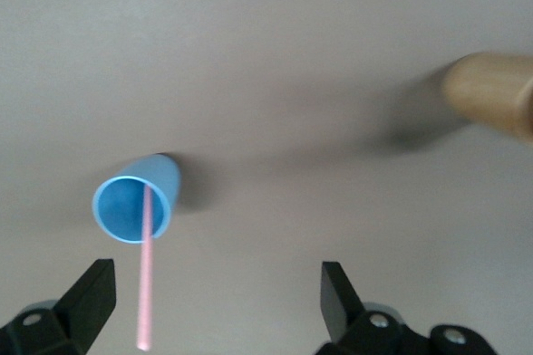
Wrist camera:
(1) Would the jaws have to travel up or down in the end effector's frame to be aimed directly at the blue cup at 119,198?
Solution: down
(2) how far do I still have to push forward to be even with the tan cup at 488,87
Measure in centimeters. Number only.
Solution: 18.8
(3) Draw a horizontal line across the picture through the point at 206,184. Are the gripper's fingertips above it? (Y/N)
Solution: N
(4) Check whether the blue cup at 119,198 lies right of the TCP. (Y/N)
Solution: N
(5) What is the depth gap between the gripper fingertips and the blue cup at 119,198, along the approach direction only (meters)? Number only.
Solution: 0.247
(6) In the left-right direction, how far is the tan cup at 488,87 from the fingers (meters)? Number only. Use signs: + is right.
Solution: 0.252
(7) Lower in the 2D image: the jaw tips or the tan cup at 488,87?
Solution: the jaw tips
